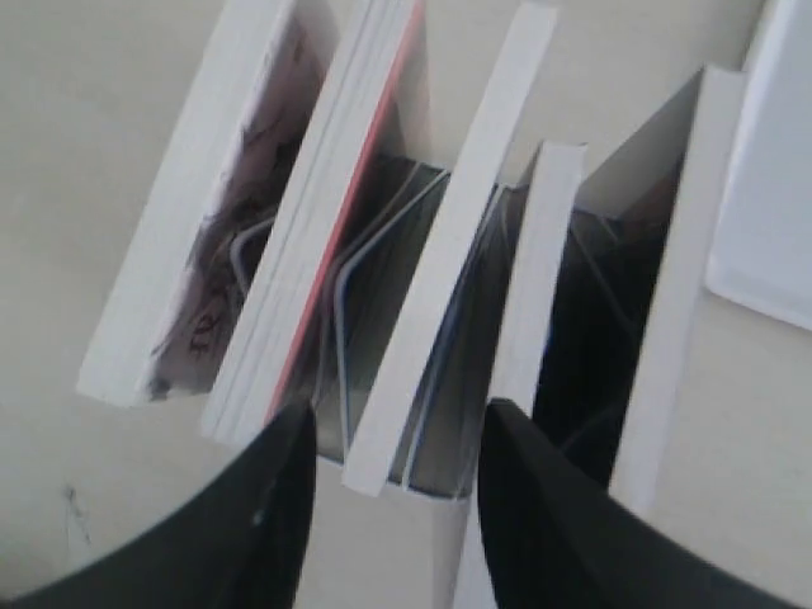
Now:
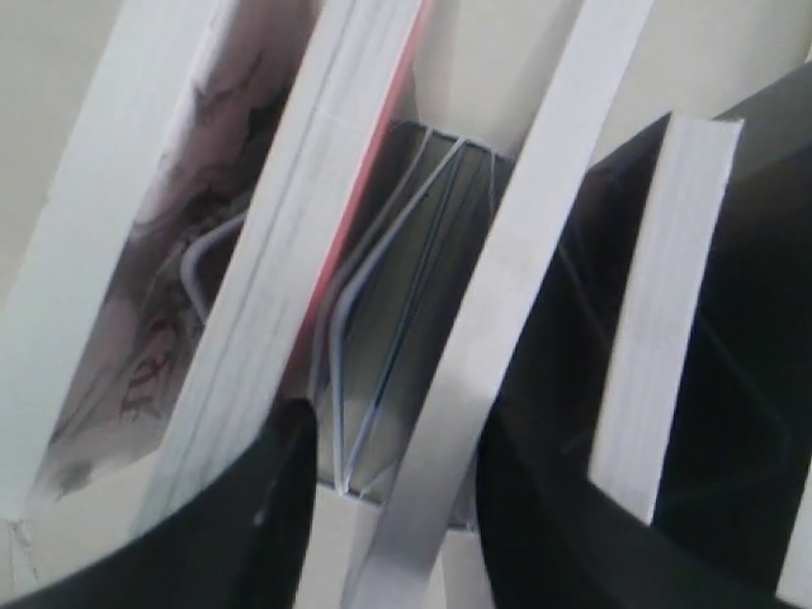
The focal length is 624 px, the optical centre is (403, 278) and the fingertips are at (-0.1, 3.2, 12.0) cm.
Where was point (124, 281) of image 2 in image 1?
[197, 253]
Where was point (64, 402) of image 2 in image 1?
[158, 331]
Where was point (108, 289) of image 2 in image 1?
[188, 257]
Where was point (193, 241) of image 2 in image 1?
[238, 234]
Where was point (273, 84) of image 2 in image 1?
[292, 127]
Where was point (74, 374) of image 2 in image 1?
[165, 315]
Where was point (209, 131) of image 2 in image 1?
[251, 158]
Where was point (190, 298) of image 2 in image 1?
[235, 275]
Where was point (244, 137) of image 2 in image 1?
[272, 164]
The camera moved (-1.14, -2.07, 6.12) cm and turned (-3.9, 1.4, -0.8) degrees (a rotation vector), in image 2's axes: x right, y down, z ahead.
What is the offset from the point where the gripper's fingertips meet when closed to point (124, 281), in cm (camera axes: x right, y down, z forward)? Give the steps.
In image 1: (197, 253)
Lens distortion: small
With the camera's turn undone = (197, 253) rotated by (3.9, -1.4, 0.8) degrees = (179, 207)
Parallax in y = 207 − 281 = -74 px
Pixels from centre = 207 − 278 = -71 px
Depth = (focal length × move down − pixels from centre × move ahead) / parallax = (624 × (-2.07) − (-71) × 6.12) / (-74) = (-1291.68 − (-434.52)) / (-74) = -857.16 / (-74) = 11.6 cm
Right of the camera = (x − centre x) × depth / focal length = (124 − 403) × 11.6 / 624 = -5.2 cm
Down from the camera = (y − centre y) × depth / focal length = (281 − 278) × 11.6 / 624 = 0.1 cm
From the fingertips = (right, down, depth) − fingertips = (-5.2, 0.1, 11.6) − (-0.1, 3.2, 12.0) = (-5.1, -3.1, -0.4) cm
Would the fingertips close on that exact spot? no
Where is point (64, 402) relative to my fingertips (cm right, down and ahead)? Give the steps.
In image 1: (158, 331)
Lens distortion: small
With the camera's turn undone = (158, 331) rotated by (3.9, -1.4, 0.8) degrees = (141, 285)
Parallax in y = 285 − 402 = -117 px
Pixels from centre = 285 − 278 = 7 px
Depth = (focal length × move down − pixels from centre × move ahead) / parallax = (624 × (-2.07) − 7 × 6.12) / (-117) = (-1291.68 − 42.84) / (-117) = -1334.52 / (-117) = 11.4 cm
Right of the camera = (x − centre x) × depth / focal length = (64 − 403) × 11.4 / 624 = -6.2 cm
Down from the camera = (y − centre y) × depth / focal length = (402 − 278) × 11.4 / 624 = 2.3 cm
From the fingertips = (right, down, depth) − fingertips = (-6.2, 2.3, 11.4) − (-0.1, 3.2, 12.0) = (-6.1, -0.9, -0.6) cm
Would the fingertips close on that exact spot? no
